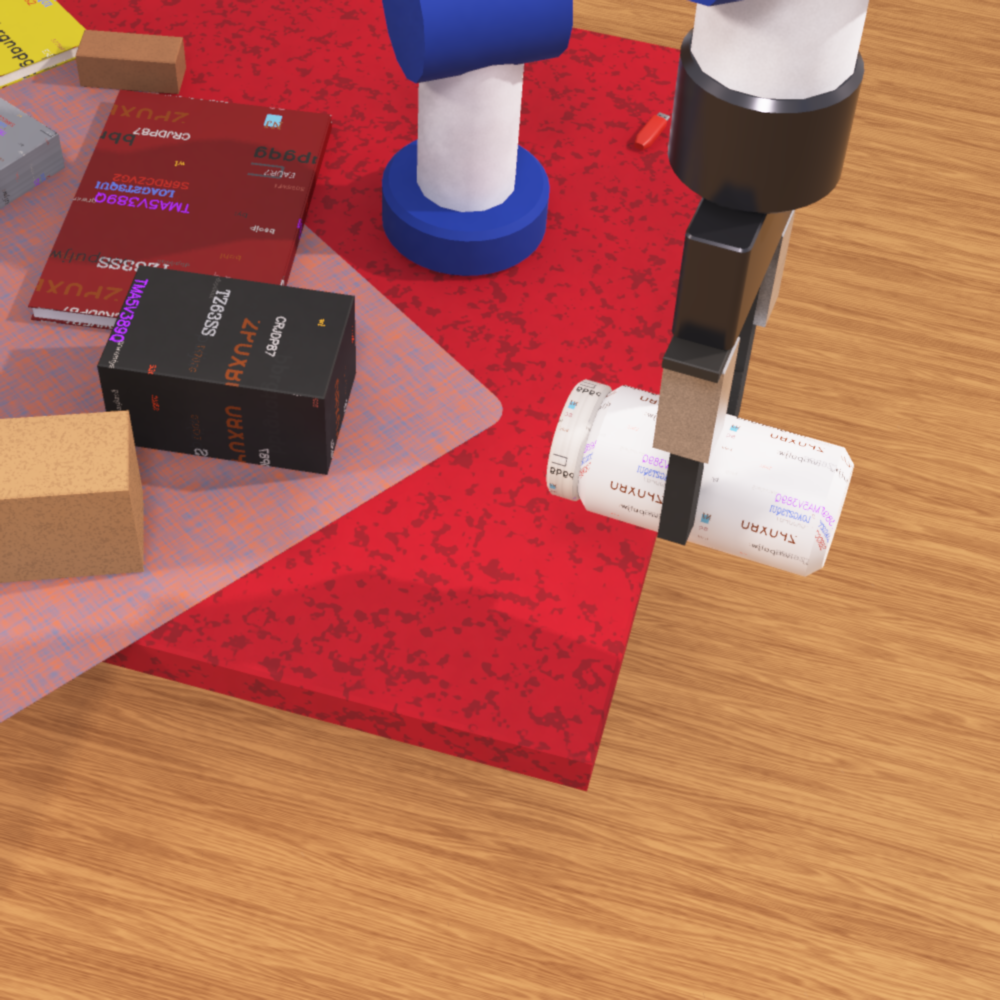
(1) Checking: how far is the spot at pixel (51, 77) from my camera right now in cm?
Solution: Approximately 109.0 centimeters
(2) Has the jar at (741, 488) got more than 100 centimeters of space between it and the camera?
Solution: No
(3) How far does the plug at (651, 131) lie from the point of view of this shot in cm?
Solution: Approximately 107.6 centimeters
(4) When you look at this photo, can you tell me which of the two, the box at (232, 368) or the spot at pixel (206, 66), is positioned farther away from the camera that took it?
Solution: The spot at pixel (206, 66)
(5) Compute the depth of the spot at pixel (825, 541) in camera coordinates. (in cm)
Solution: Approximately 72.7 centimeters
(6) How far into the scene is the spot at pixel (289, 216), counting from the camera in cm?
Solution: Approximately 100.1 centimeters
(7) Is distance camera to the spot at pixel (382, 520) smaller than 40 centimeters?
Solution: No
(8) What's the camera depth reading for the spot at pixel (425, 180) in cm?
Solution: Approximately 97.4 centimeters
